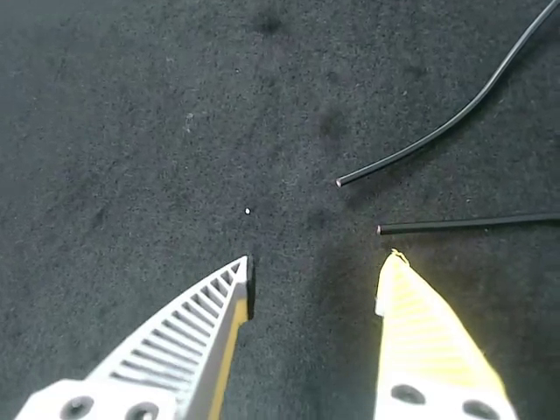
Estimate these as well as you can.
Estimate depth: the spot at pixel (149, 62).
8.0 in
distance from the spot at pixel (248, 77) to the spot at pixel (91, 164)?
3.4 in
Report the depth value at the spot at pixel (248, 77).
7.3 in
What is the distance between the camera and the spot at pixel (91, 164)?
7.6 in
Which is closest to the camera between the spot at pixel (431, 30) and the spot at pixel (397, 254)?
The spot at pixel (397, 254)
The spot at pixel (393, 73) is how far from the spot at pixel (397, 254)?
3.0 in
